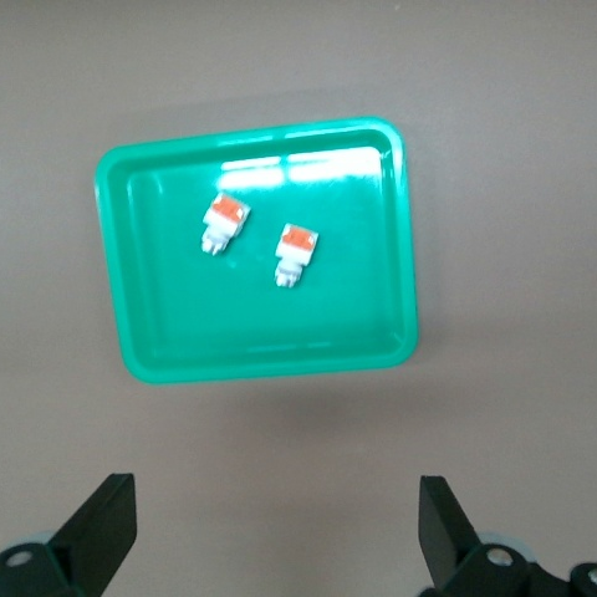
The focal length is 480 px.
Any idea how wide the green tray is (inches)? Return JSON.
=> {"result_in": 13.0}
